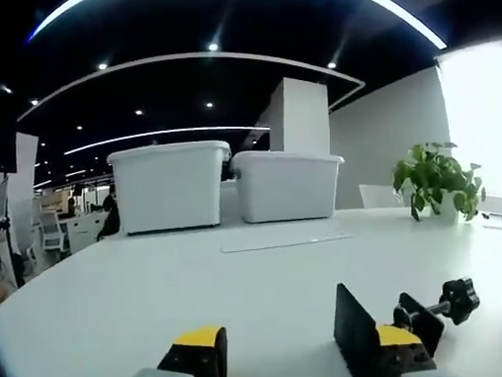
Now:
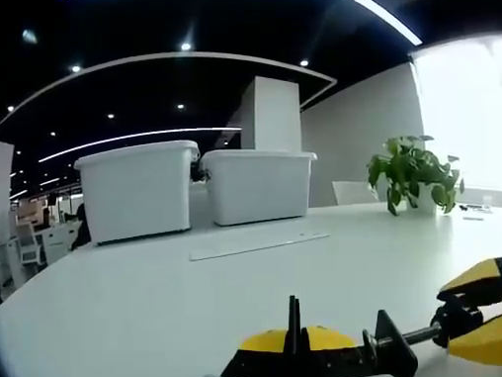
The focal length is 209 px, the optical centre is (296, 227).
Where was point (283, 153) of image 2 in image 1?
[312, 156]
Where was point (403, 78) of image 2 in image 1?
[429, 82]
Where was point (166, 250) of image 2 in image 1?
[198, 243]
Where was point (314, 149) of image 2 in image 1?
[342, 152]
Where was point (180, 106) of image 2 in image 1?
[209, 104]
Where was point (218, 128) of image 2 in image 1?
[247, 127]
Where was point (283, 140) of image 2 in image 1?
[311, 141]
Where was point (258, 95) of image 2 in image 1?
[287, 96]
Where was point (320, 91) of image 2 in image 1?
[348, 93]
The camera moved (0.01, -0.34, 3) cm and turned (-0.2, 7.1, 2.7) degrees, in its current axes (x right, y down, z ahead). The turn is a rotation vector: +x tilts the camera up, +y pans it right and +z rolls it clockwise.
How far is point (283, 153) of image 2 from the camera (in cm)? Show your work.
Match in image 1: (312, 156)
Lens distortion: small
With the camera's turn undone = (312, 156) rotated by (0.2, -7.1, -2.7) degrees = (283, 155)
Parallax in y = 155 − 153 = 2 px, too small to triangulate
Depth by eye ≈ 68.2 cm
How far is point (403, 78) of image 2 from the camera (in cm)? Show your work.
Match in image 1: (429, 82)
Lens distortion: too large to triangulate
Depth by eye ≈ 202.2 cm
